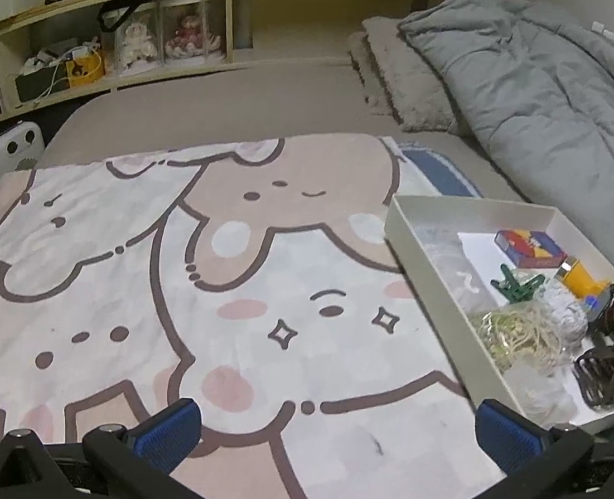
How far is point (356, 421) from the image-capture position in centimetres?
31.0

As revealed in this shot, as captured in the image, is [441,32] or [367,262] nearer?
[367,262]

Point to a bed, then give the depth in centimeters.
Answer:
(238,94), 94.5 centimeters

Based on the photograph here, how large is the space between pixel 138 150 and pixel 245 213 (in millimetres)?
331

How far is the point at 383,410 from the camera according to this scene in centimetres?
31.7

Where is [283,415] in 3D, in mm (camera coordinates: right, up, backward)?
(-21, -132, -314)

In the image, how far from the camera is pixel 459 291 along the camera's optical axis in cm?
38.3

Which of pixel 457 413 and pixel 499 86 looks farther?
pixel 499 86

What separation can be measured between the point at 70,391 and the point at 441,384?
0.332 meters

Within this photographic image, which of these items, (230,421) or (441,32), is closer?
(230,421)

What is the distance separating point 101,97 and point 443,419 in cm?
112.5

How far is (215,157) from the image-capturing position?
65.2 centimetres

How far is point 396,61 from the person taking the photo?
879mm

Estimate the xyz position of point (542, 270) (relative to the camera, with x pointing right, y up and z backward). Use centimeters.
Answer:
(30.0, -2.0, -47.2)

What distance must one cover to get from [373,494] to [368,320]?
0.178 meters

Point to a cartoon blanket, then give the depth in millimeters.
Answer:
(144,288), 425 millimeters

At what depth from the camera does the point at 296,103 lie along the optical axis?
2.989ft

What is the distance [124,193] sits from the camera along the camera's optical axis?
573 millimetres

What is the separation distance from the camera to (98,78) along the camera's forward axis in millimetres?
1068
